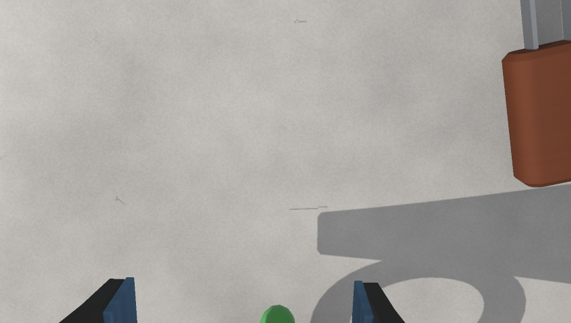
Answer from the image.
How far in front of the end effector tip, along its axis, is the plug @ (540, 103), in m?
Approximately 0.030 meters.
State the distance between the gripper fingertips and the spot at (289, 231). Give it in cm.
Approximately 5.0 centimeters.
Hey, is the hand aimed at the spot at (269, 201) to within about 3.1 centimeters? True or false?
True.
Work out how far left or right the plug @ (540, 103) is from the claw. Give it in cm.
9.3 centimeters to the right.
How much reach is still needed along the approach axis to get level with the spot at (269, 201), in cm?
Approximately 4.8 centimeters.
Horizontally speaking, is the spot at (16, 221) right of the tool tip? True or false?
False.
